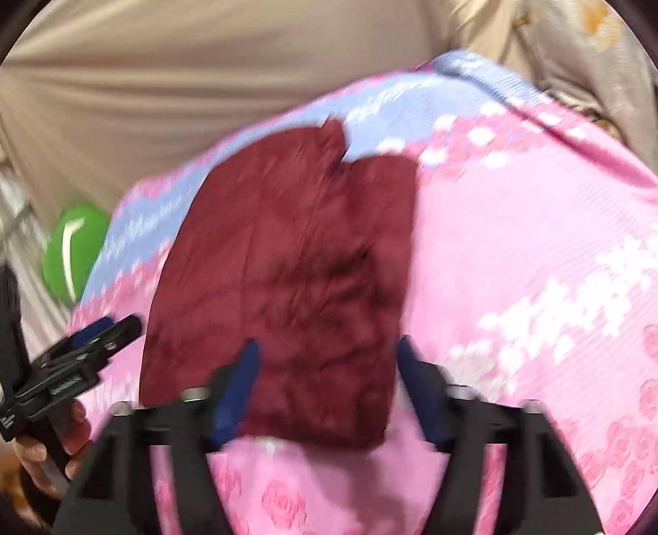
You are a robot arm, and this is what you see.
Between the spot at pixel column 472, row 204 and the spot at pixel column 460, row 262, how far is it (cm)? 7.9
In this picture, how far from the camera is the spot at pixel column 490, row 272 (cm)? 17.9
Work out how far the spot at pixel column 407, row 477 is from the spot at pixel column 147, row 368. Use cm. 25.9
